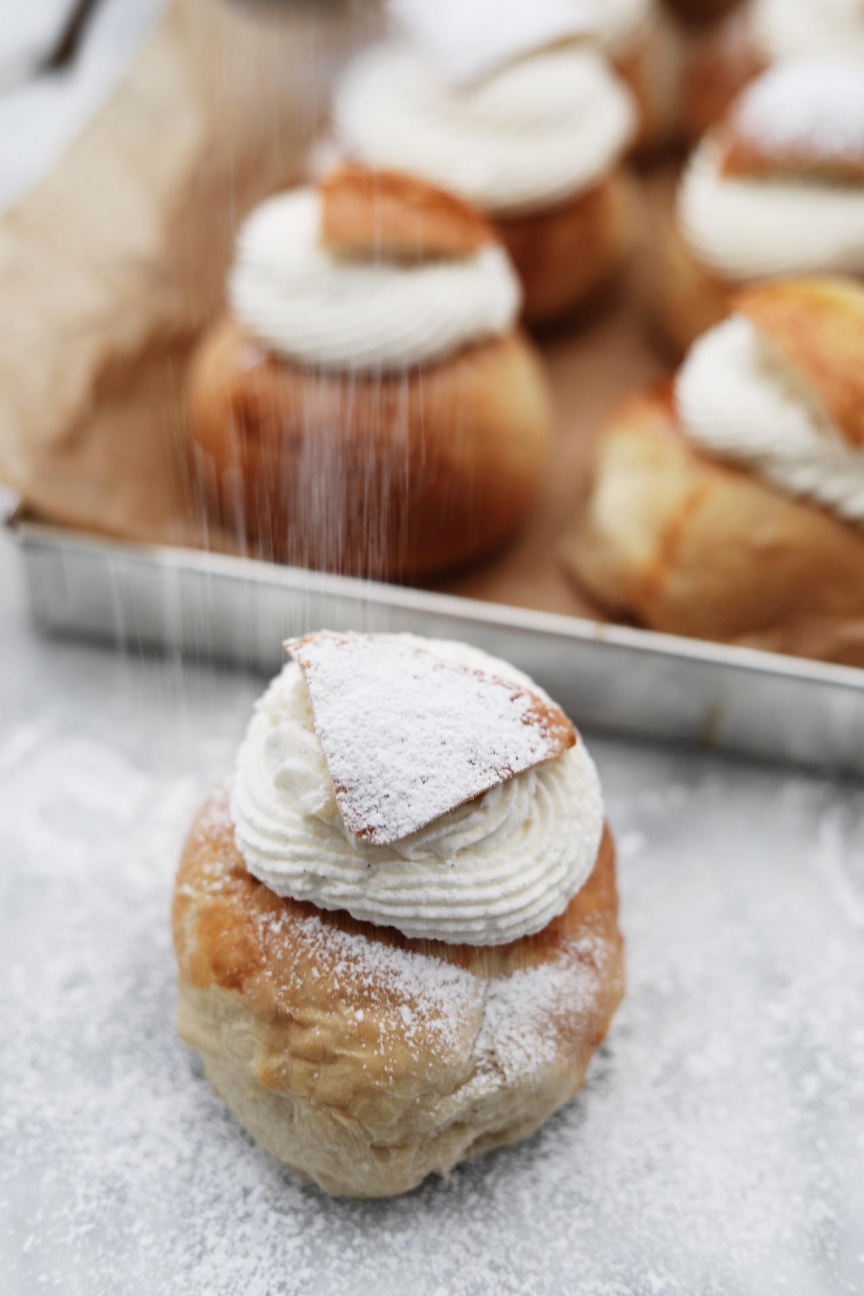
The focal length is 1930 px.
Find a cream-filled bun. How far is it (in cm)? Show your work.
Pixel: (399, 912)
Opposite edges: (368, 1193), (426, 640)
Size in the image = √((426 − 368)² + (1193 − 640)²) = 556 px
Actual size ≈ 10.3 cm
Depth = focal length × actual size / size in the image = 1930 × 10.3 / 556 = 35.8 cm
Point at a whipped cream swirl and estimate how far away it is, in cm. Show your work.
Pixel: (428, 866)
Opposite edges: (233, 794), (591, 869)
Size in the image = √((591 − 233)² + (869 − 794)²) = 366 px
Actual size ≈ 6.7 cm
Depth = focal length × actual size / size in the image = 1930 × 6.7 / 366 = 35.3 cm
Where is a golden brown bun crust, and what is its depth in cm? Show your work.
Pixel: (374, 1027)
Opposite edges: (180, 988), (588, 1058)
Size in the image = √((588 − 180)² + (1058 − 988)²) = 414 px
Actual size ≈ 7.7 cm
Depth = focal length × actual size / size in the image = 1930 × 7.7 / 414 = 35.9 cm
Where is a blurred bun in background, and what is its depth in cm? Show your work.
Pixel: (370, 383)
Opposite edges: (359, 169), (379, 577)
Size in the image = √((379 − 359)² + (577 − 169)²) = 408 px
Actual size ≈ 10.3 cm
Depth = focal length × actual size / size in the image = 1930 × 10.3 / 408 = 48.7 cm
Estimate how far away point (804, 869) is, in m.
0.44
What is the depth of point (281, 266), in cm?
48.2
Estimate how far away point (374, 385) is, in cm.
48.1
